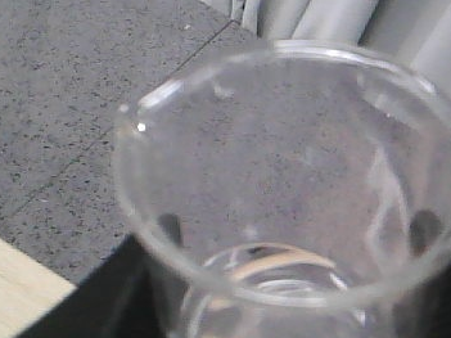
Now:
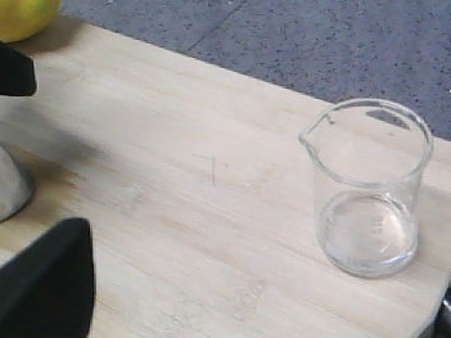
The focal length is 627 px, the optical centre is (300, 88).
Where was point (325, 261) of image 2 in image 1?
out of view
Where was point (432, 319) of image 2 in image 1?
out of view
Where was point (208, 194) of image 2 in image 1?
out of view
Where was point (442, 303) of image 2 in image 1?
out of view
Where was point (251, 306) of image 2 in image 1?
out of view
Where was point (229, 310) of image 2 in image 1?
out of view
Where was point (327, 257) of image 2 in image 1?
out of view
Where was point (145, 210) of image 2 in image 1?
out of view
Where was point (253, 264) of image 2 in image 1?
out of view
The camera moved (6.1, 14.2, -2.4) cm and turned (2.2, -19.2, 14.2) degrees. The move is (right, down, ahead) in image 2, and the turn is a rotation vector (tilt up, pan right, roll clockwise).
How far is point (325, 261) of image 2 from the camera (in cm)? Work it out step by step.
Match in image 1: out of view, so can't triangulate
Depth ≈ 27.3 cm
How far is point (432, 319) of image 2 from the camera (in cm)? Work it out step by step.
Match in image 1: out of view, so can't triangulate
Depth ≈ 25.0 cm
